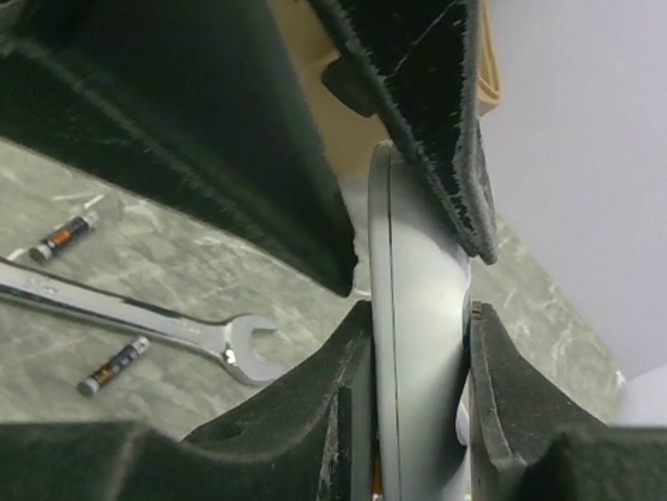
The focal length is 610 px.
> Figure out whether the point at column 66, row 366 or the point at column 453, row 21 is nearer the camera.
the point at column 453, row 21
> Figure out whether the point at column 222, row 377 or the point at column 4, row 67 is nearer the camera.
the point at column 4, row 67
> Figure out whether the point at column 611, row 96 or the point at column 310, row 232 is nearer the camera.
the point at column 310, row 232
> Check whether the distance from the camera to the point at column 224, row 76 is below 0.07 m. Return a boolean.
false
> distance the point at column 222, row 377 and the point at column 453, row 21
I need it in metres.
roughly 0.352 m
